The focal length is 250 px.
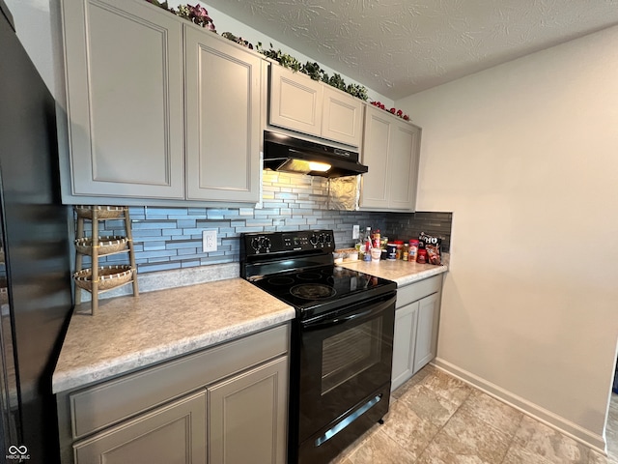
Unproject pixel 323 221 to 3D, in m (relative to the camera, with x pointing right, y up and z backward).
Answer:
(0.12, 0.09, -2.13)

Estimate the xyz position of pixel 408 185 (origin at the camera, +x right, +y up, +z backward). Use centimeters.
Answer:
(93, 44, -229)

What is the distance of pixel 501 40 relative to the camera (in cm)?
157

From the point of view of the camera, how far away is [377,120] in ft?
6.27

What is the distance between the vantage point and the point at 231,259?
161 centimetres

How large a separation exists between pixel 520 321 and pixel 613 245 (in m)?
0.72

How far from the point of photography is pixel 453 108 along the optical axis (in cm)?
212

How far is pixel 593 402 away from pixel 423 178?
74.3 inches

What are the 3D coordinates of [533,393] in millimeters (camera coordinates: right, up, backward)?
(1601, -1153, -1757)

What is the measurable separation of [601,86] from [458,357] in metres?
2.11

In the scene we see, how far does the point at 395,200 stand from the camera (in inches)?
85.8

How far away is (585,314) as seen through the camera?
1551mm

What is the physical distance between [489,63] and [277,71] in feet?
5.37

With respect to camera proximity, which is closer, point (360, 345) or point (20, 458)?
point (20, 458)

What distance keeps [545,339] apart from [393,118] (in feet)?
6.39

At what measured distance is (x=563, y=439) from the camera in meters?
1.58

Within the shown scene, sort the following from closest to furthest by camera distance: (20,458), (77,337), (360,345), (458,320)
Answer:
(20,458), (77,337), (360,345), (458,320)

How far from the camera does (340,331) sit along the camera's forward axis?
1.30 metres

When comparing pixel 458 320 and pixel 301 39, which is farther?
pixel 458 320

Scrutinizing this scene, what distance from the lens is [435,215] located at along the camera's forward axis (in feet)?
7.42

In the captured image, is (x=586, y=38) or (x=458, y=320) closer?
(x=586, y=38)

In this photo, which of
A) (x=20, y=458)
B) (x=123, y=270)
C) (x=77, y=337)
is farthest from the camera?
(x=123, y=270)

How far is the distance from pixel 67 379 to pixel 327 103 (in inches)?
68.7
